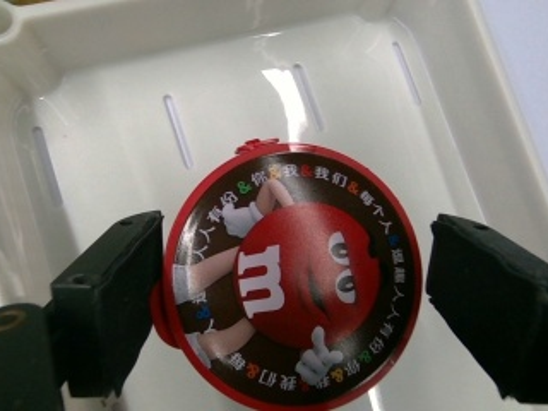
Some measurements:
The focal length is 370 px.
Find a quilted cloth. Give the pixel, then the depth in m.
not in the image
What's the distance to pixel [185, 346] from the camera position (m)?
approximately 0.080 metres
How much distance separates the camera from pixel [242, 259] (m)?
approximately 0.086 metres
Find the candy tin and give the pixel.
[291, 283]
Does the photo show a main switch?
no
